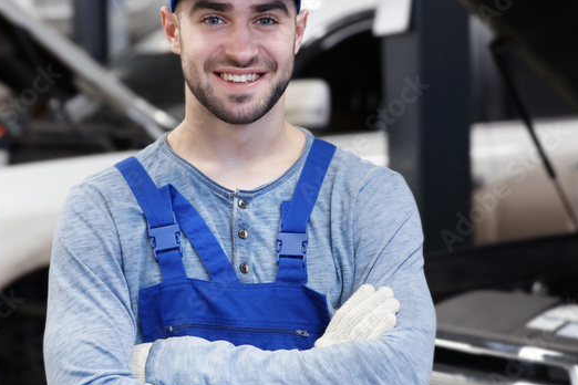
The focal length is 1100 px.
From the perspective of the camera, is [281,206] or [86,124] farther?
[86,124]

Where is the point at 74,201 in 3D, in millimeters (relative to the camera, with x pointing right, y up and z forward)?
(-290, -13, 1483)

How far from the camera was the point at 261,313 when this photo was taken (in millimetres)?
1419

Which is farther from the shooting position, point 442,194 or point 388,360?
point 442,194

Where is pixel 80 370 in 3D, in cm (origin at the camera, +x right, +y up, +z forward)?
(-26, -22, 138)

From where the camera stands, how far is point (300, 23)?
1.55 metres

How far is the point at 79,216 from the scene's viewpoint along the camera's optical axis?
1468 millimetres

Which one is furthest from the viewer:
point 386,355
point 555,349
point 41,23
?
point 41,23

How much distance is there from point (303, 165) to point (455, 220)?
101 inches

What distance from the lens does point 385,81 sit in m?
3.98

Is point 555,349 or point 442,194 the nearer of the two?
point 555,349

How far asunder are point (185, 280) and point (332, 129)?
3.73 meters

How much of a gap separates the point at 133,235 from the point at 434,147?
8.37ft

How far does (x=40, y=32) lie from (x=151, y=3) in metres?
2.90

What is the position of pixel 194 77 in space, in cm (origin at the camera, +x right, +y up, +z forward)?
(-13, 15, 145)

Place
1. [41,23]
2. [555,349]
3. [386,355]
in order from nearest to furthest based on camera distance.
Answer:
[386,355] → [555,349] → [41,23]

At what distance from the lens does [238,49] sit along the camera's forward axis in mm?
1432

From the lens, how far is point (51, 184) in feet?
12.1

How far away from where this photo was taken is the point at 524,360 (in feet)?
7.51

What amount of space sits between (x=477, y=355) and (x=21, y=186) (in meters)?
1.87

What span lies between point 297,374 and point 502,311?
130cm

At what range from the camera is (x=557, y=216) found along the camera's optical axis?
534cm

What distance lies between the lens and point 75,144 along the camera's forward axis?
4102 mm
